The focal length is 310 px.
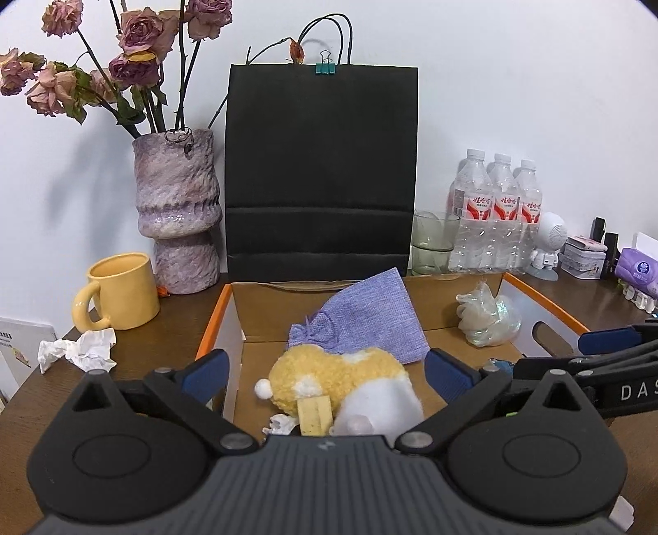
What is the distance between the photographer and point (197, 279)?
0.44m

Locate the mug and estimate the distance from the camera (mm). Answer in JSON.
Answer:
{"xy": [119, 292], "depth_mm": 317}

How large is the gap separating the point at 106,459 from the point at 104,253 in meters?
0.63

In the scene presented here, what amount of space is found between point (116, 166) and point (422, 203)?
580 millimetres

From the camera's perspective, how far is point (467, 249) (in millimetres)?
511

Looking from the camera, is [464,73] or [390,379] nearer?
[390,379]

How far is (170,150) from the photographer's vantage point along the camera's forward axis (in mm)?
343

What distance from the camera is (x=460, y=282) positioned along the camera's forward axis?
335 mm

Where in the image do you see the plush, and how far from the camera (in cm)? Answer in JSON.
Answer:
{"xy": [341, 387], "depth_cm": 19.6}

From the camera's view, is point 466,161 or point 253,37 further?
point 466,161

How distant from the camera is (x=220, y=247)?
504mm

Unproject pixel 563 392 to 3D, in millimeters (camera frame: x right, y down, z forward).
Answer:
(74, 37, 70)

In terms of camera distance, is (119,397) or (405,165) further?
(405,165)

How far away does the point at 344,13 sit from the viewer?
14.94 inches

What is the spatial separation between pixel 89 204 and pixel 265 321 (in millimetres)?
481

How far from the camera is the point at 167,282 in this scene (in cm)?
42.5

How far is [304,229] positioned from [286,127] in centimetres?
13.9

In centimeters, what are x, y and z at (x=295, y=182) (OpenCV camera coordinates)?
(-4.3, -12.2, 38.7)

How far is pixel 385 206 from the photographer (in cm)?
40.2

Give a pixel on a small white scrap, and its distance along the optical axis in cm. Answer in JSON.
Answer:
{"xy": [280, 424], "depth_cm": 19.0}
